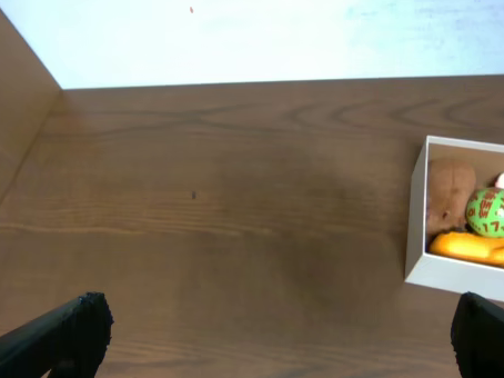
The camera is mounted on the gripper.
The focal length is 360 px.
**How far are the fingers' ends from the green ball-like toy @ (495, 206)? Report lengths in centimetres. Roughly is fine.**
44 centimetres

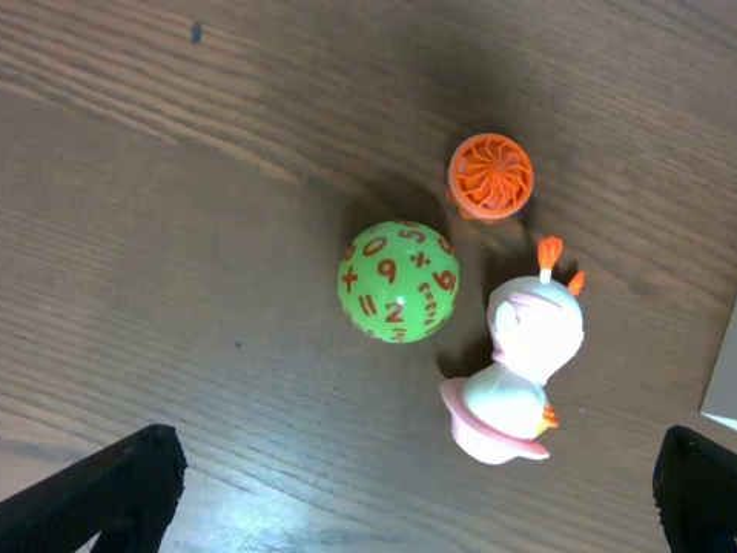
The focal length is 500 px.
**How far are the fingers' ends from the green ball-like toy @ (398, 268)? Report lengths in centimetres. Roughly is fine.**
15 centimetres

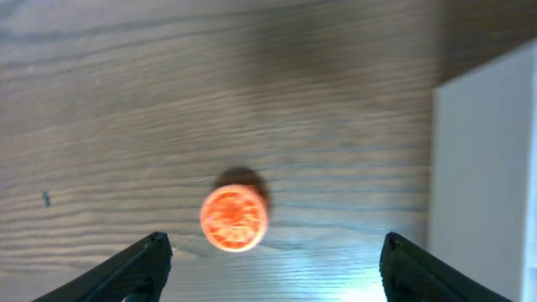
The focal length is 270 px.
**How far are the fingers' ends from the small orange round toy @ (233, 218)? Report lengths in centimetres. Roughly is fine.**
12 centimetres

